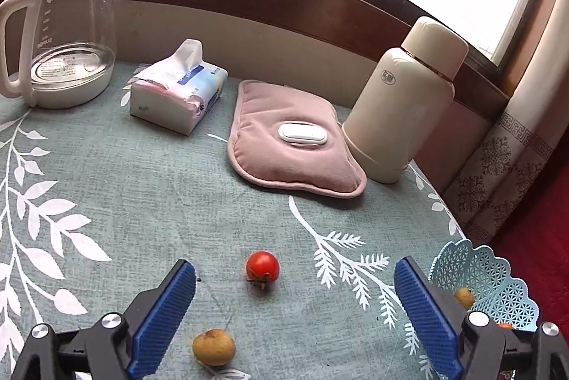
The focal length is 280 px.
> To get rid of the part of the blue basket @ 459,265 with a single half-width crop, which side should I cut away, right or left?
Right.
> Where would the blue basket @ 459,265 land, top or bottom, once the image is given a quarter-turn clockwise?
Bottom.
